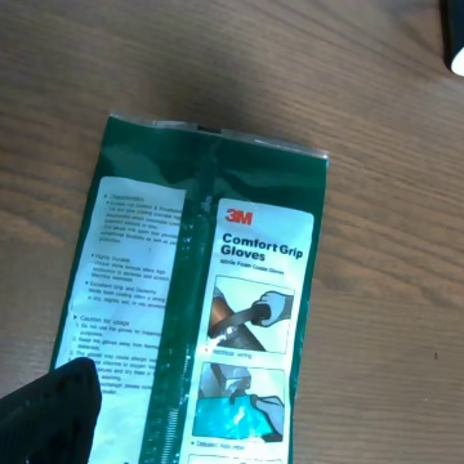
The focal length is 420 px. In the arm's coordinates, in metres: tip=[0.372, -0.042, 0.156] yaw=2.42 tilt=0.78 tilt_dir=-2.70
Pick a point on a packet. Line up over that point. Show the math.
Packet: pixel (187, 303)
Going straight down, the gripper lands at: (184, 355)
Error right in the picture ≈ 0.000 m
Error up in the picture ≈ 0.028 m
Picture right, in the arm's axes = (cos(yaw), sin(yaw)) = (cos(2.42), sin(2.42)) = (-0.751, 0.661)
Picture up, in the arm's axes = (-sin(yaw), cos(yaw)) = (-0.661, -0.751)
Move = error right × picture right + error up × picture up = 0.000 × (-0.751, 0.661) + 0.028 × (-0.661, -0.751) = (-0.019, -0.021) m
New position = tip + move = (0.372, -0.042) + (-0.019, -0.021) = (0.353, -0.063) m
Distance to move = √((-0.019)² + (-0.021)²) = 0.028 m
Already lined up (within 0.02 m)? 0.028 ≥ 0.02, so no
